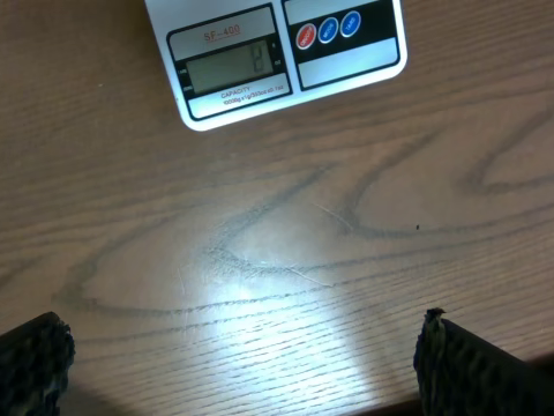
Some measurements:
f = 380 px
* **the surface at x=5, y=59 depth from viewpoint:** 23.1 cm
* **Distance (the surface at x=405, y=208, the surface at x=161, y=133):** 18.2 cm
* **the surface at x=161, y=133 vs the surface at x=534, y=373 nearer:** the surface at x=534, y=373
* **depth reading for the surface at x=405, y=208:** 28.0 cm
